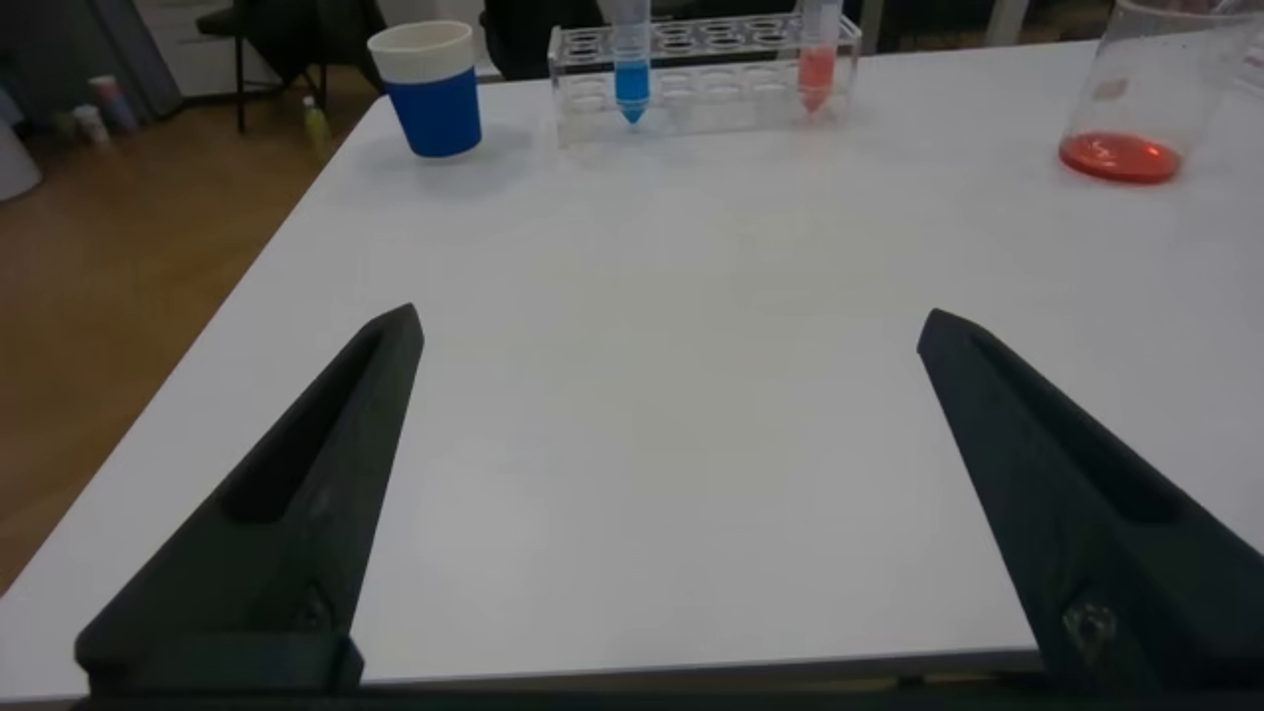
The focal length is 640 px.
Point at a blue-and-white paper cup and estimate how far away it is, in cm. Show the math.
Location: (423, 50)
Edges: (390, 96), (474, 82)
Size in the image = √((474 − 390)² + (96 − 82)²) = 85 px
Real size ≈ 6.3 cm
Distance = focal length × real size ÷ size in the image = 640 × 6.3 ÷ 85 = 47.4 cm
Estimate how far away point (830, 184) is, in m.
0.45
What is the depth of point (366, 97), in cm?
272.2
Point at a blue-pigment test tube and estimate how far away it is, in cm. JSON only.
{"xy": [634, 30], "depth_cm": 47.5}
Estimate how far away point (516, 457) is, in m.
0.29
